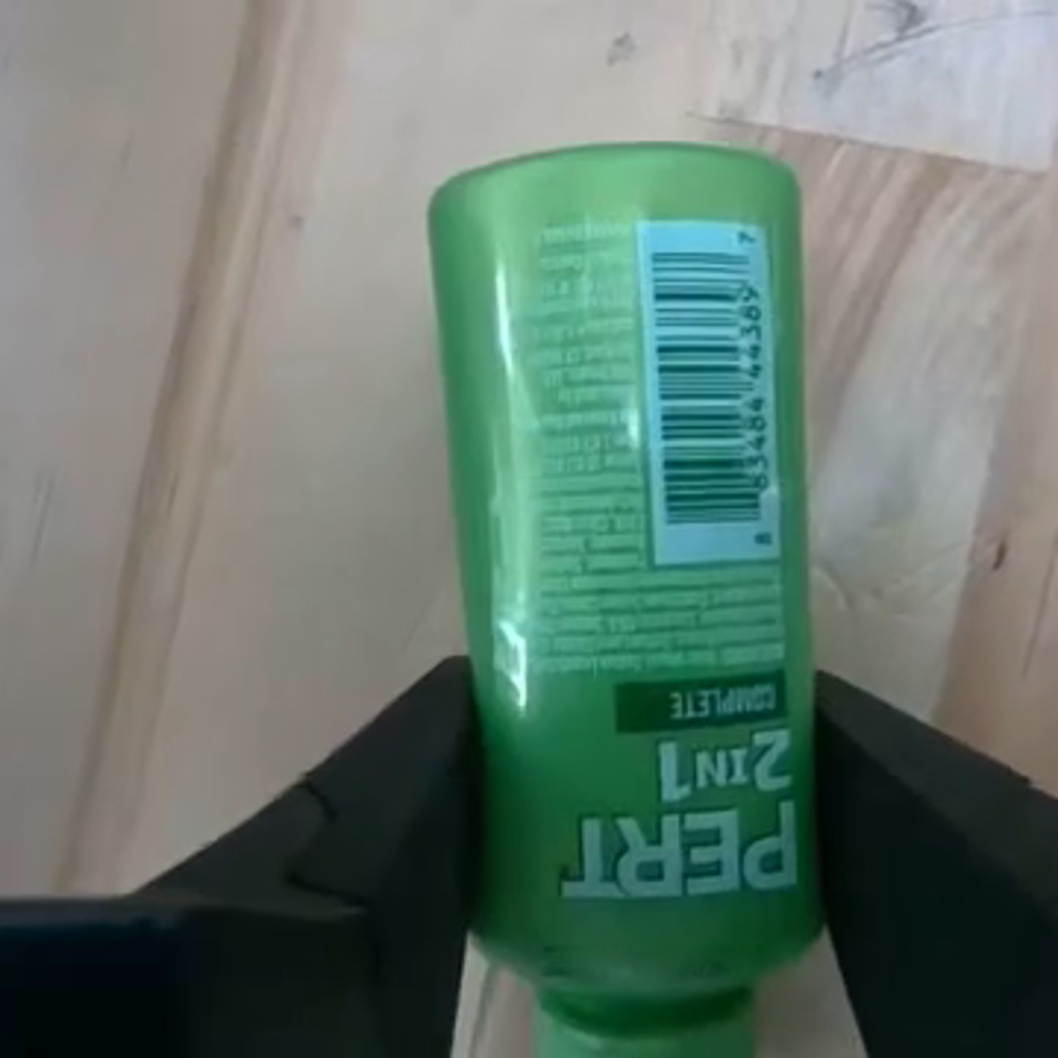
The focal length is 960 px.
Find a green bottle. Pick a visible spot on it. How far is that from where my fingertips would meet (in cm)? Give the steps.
Where the fingertips would meet: at (637, 704), depth ≈ 11.0 cm
Green bottle: at (630, 559), depth ≈ 8.5 cm
Ahead = object depth − fingertip depth = 8.5 − 11.0 = -2.5 cm
Right of the fingertips ≈ -0.3 cm
Down from the fingertips ≈ -1.7 cm
Distance = √(ahead² + right² + down²) = √((-2.5)² + (-0.3)² + (-1.7)²) = 3.0 cm
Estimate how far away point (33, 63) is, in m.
0.122
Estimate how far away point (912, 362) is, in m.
0.108
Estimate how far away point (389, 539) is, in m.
0.115
